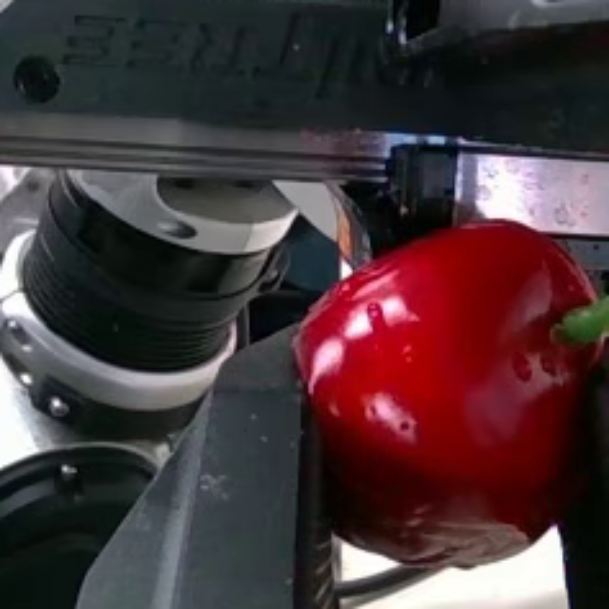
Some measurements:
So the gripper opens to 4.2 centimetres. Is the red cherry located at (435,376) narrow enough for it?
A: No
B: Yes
B
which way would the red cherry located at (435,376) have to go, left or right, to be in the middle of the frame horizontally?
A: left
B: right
A
